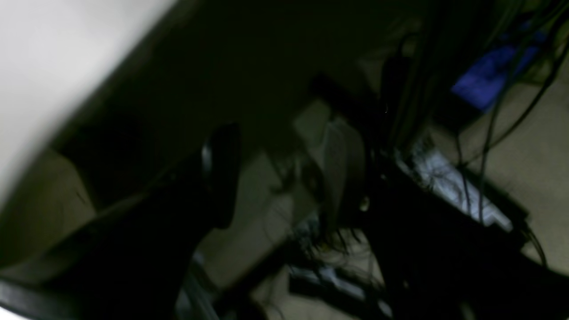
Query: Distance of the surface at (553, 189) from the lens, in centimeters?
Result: 54.2 centimeters
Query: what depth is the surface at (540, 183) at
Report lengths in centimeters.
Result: 55.0 centimeters
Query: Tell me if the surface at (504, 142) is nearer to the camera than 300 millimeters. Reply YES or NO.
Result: NO
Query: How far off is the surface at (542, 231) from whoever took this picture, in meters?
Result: 0.537 meters
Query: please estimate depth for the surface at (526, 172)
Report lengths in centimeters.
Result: 56.1 centimeters
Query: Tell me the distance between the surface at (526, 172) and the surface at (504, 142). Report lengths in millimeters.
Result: 83 millimeters
